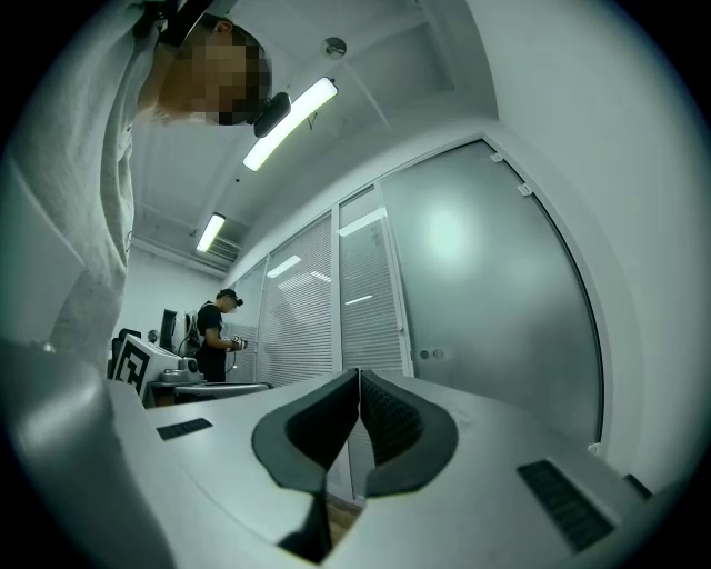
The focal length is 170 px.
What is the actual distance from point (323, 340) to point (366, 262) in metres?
0.597

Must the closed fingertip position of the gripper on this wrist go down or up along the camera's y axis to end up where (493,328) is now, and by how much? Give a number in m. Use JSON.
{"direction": "down", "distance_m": 0.131}

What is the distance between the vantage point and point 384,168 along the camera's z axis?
1.236m

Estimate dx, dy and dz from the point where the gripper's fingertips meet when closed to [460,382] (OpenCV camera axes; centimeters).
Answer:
(45.1, 36.9, 48.5)

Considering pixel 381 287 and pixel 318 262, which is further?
pixel 318 262

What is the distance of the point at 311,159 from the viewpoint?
2.196 m

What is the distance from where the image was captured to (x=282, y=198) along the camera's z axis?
8.114 feet

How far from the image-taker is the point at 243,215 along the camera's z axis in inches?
114.85

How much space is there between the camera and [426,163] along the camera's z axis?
1016 millimetres

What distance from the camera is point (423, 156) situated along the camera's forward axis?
103.1 centimetres

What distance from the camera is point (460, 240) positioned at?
0.765 meters

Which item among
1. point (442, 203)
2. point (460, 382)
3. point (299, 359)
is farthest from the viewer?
point (299, 359)

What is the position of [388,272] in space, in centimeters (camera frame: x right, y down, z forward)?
(18.1, -6.9, 95.7)

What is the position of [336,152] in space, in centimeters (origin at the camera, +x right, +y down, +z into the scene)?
(-28.0, -177.1, 189.9)

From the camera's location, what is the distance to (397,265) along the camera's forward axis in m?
0.931

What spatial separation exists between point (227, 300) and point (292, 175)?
2190 mm

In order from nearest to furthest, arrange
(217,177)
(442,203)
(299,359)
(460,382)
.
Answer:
(460,382) → (442,203) → (299,359) → (217,177)

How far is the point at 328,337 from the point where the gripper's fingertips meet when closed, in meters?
1.037

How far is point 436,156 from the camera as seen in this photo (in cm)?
98.4

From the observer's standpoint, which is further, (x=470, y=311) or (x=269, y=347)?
(x=269, y=347)

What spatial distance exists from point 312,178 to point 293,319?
6.080ft

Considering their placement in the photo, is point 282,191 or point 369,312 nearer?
point 369,312

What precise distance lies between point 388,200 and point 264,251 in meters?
1.859

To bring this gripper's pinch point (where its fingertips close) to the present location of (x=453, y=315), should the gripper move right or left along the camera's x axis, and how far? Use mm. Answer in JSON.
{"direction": "right", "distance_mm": 449}

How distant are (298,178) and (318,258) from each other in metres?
1.895

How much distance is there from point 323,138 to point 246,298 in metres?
2.592

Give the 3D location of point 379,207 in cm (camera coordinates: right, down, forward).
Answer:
(16.3, -56.4, 114.8)
